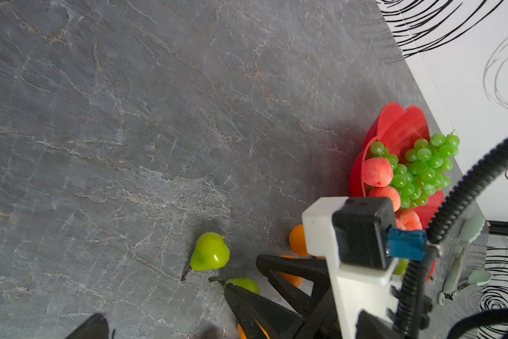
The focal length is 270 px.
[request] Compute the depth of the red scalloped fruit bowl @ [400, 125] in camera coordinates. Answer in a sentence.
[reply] The depth is 0.416 metres.
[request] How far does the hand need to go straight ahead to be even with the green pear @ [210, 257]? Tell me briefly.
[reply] Still 0.104 metres.
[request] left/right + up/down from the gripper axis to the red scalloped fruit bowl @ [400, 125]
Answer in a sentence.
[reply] Shift 0.263 metres to the right and 0.039 metres down.
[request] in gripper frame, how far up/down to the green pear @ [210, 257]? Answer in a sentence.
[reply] The up/down move of the end effector in its own frame that lines it up with the green pear @ [210, 257] is 0.070 metres down.
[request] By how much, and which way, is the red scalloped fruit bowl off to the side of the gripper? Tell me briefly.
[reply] Estimate: 0.263 metres to the right.
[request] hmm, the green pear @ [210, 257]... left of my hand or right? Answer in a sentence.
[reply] That's left.
